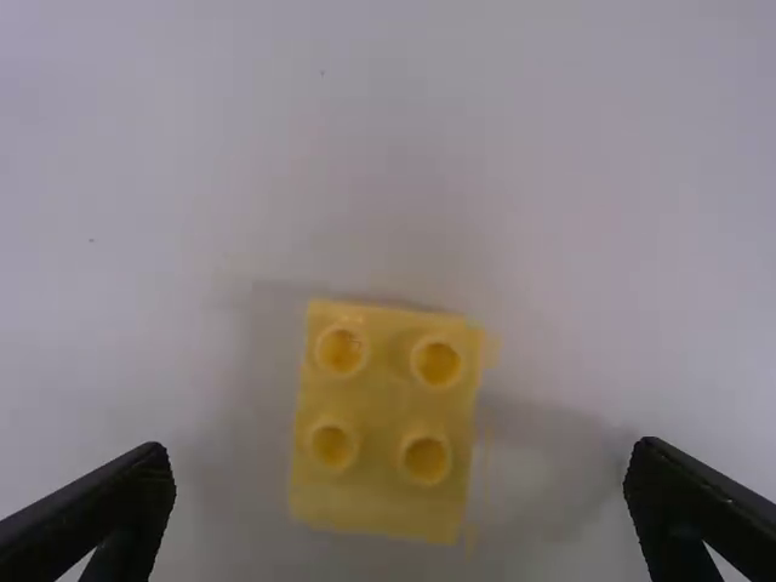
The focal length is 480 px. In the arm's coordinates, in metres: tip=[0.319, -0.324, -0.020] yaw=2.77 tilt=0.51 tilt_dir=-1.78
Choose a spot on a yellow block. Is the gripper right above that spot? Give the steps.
Yellow block: pixel (381, 422)
Going straight down, the gripper lands at: (404, 453)
Error right in the image ≈ -0.003 m
Error up in the image ≈ 0.011 m
Image right, in the arm's axes = (cos(yaw), sin(yaw)) = (cos(2.77), sin(2.77)) = (-0.932, 0.363)
Image up, in the arm's axes = (-sin(yaw), cos(yaw)) = (-0.363, -0.932)
Move = error right * image right + error up * image up = -0.003 * (-0.932, 0.363) + 0.011 * (-0.363, -0.932) = (-0.001, -0.011) m
Target = tip + move = (0.319, -0.324) + (-0.001, -0.011) = (0.318, -0.335) m
Length of the move = sqrt((-0.001)^2 + (-0.011)^2) = 0.011 m
Lined up (within 0.02 m)? 0.011 < 0.02, so yes
